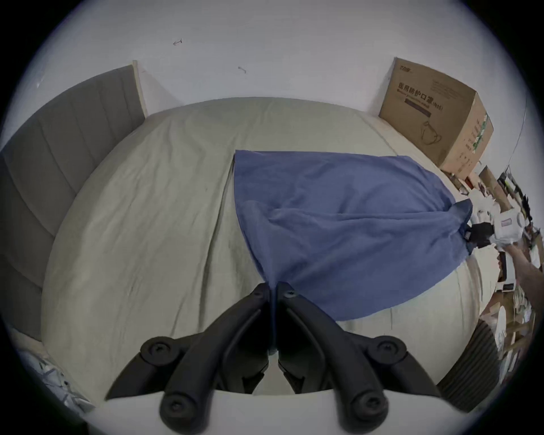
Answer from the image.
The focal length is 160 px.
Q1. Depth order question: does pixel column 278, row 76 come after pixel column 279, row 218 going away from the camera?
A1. Yes.

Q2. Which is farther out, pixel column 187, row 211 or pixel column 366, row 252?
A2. Pixel column 187, row 211.

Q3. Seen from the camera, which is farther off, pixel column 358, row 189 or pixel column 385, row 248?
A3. Pixel column 358, row 189.

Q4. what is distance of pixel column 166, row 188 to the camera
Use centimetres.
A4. 24.9 cm.

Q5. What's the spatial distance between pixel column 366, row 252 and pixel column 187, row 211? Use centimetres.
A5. 26.3 cm.

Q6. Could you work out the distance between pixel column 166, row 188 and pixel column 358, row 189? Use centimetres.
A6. 35.0 cm.

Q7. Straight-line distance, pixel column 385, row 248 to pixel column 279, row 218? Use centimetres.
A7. 16.3 cm.

